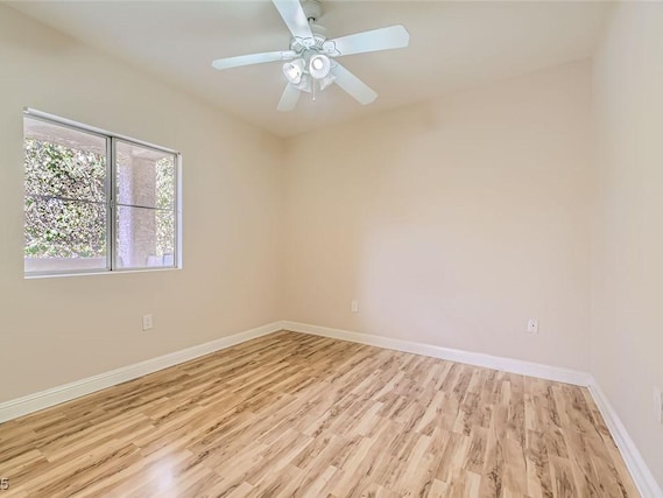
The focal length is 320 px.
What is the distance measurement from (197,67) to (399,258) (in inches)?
101

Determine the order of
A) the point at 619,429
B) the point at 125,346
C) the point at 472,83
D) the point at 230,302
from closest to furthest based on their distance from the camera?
the point at 619,429, the point at 125,346, the point at 472,83, the point at 230,302

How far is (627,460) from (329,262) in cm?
282

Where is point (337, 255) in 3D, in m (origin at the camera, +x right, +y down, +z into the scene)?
(0.06, 0.09, 3.83)

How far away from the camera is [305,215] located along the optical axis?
160 inches

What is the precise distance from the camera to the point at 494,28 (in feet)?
7.16

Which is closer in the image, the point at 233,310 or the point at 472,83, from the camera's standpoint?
the point at 472,83

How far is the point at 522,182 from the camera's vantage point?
2.85 metres

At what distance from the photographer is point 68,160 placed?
2.20m

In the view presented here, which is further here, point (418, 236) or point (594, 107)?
point (418, 236)

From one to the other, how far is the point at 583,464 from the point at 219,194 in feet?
11.1

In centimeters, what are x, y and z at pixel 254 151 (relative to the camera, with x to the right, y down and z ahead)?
(-93, -116, 375)

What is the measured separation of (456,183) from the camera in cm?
313

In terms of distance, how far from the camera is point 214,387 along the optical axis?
95.0 inches

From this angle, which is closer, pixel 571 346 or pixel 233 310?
pixel 571 346

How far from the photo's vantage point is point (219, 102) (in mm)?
3129

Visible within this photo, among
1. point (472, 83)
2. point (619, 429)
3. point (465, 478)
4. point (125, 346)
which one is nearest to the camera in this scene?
point (465, 478)

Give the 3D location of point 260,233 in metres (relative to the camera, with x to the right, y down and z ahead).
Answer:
(-0.88, -0.18, 3.87)

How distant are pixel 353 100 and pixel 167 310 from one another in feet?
8.83

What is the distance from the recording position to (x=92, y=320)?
89.5 inches

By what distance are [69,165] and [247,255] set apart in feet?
6.13

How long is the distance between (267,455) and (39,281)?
184 cm

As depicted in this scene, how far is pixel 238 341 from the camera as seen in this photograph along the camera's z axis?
3515mm
